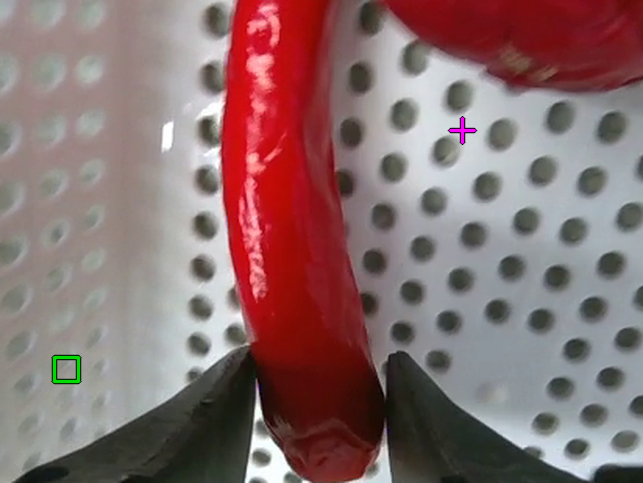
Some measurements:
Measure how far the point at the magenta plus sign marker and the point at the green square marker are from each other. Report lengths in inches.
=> ~4.3in
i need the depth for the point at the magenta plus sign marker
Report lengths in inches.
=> ~5.2in
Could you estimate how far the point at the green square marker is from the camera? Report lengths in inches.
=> ~5.8in
